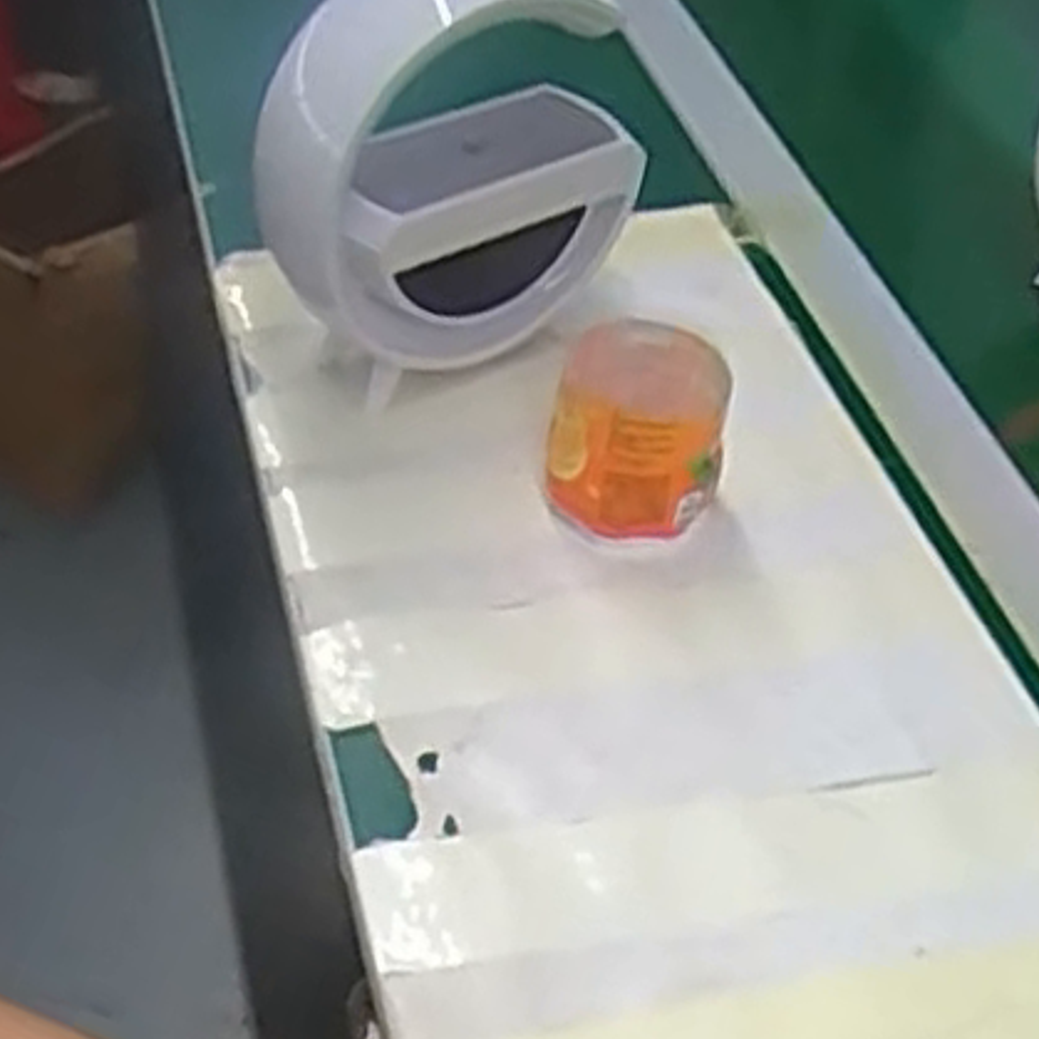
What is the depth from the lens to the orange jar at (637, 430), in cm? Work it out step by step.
Edges: (631, 317), (631, 542)
True size across the line of sight ≈ 8.2 cm
Size in pixels = 542 - 317 = 225 px
Focal length ≈ 1580 px
Depth = focal length · true size / size in pixels = 1580 · 8.2 / 225 = 57.6 cm
